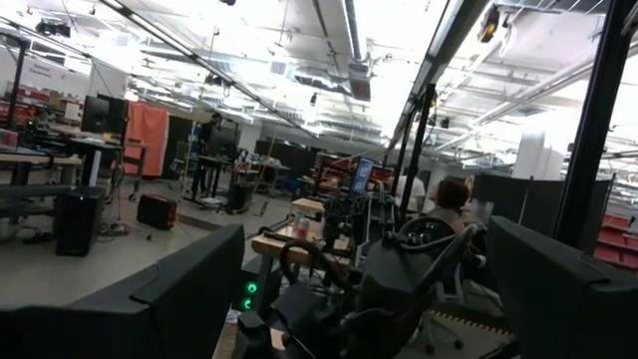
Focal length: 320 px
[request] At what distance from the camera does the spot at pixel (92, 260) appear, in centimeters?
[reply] It's 287.7 centimeters away.
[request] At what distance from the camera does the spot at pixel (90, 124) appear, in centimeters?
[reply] It's 359.8 centimeters away.
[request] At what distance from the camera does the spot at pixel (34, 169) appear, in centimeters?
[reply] It's 331.4 centimeters away.
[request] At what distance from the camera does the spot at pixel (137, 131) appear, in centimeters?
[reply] It's 514.0 centimeters away.
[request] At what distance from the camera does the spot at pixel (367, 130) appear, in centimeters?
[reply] It's 555.6 centimeters away.
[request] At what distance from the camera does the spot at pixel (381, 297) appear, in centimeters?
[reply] It's 28.0 centimeters away.
